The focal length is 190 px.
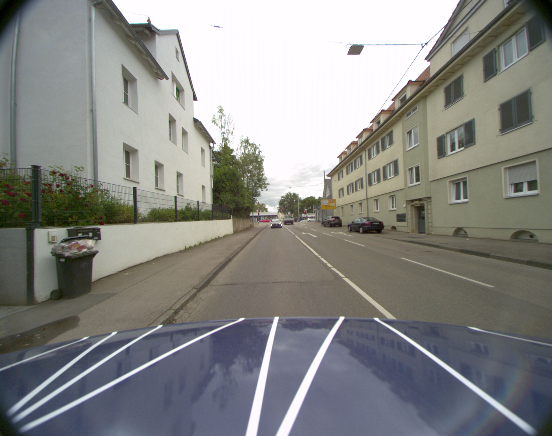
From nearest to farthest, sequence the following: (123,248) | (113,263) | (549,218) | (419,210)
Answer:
(113,263)
(123,248)
(549,218)
(419,210)

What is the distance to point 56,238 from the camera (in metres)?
3.88

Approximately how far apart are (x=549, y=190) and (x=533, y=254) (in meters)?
2.68

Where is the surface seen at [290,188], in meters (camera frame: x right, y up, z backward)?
(2.34, 5.52, -34.04)

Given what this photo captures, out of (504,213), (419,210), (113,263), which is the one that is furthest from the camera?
(419,210)

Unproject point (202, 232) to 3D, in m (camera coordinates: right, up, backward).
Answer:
(-4.35, -0.69, -11.24)

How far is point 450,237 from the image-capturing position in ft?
39.4

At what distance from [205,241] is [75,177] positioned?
686 centimetres

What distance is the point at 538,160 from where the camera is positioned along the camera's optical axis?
784 cm

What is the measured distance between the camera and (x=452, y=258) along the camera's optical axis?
7716mm

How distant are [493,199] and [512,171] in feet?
4.54

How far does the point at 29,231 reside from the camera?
417 centimetres

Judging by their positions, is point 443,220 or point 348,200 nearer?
point 443,220

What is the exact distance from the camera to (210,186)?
55.3ft

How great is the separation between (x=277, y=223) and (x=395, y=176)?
16.7m

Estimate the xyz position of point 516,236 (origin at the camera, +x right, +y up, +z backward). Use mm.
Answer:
(10707, -722, -8676)

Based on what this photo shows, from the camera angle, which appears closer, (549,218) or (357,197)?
(549,218)

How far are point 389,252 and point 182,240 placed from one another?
9.71 metres

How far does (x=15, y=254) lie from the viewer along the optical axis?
3416 mm

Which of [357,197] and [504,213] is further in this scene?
[357,197]

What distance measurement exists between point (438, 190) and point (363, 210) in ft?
37.4

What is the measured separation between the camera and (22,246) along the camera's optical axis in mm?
3371

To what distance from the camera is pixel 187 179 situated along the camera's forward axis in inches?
490
